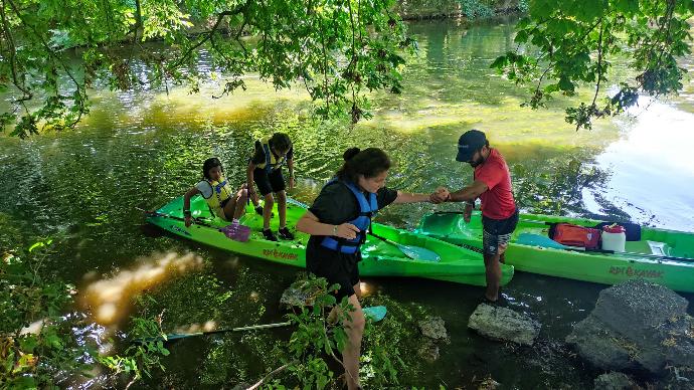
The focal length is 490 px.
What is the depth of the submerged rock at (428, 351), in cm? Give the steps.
Edges: (428, 339), (428, 362)
Physical size: about 25.6 cm
Size in the image = 362 - 339 = 23 px
Depth = focal length * physical size / size in the image = 490 * 25.6 / 23 = 545.4 cm
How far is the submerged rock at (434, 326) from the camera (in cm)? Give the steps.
Edges: (419, 327), (446, 328)
Physical size: about 31.6 cm
Size in the image = sqrt((446 - 419)^2 + (328 - 327)^2) = 27 px
Depth = focal length * physical size / size in the image = 490 * 31.6 / 27 = 573.5 cm
